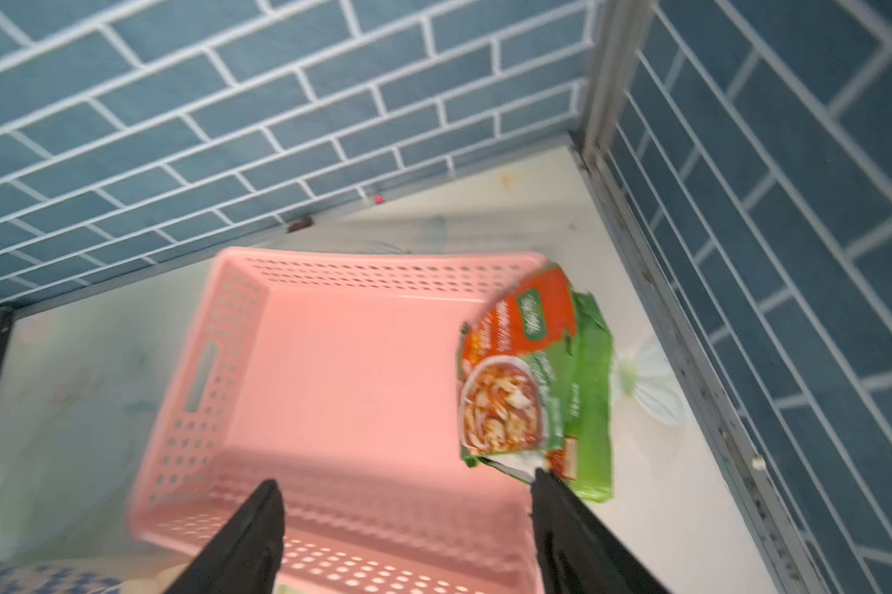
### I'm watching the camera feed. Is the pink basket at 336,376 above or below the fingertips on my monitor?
above

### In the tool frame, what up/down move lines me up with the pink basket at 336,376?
down by 17.1 cm

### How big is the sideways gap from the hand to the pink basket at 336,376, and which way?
left by 7.1 cm

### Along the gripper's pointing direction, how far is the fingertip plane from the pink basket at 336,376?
24.9 cm

